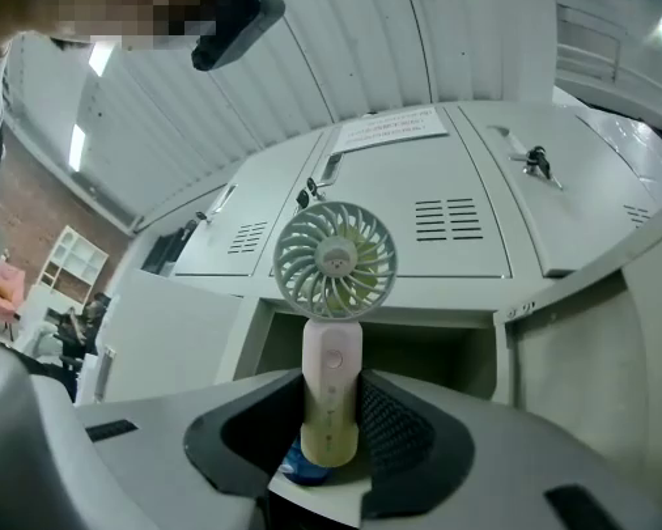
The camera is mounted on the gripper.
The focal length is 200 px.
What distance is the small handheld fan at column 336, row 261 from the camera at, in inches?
Somewhere near 4.0 inches.

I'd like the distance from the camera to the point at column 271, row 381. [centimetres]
I'd say 8.4 centimetres.

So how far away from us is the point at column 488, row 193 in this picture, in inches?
I'd estimate 7.2 inches.

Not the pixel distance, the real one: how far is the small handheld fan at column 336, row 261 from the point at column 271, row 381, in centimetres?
approx 6.8 centimetres

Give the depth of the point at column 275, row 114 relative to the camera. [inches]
Its depth is about 55.8 inches.

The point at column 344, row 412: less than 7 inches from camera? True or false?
true

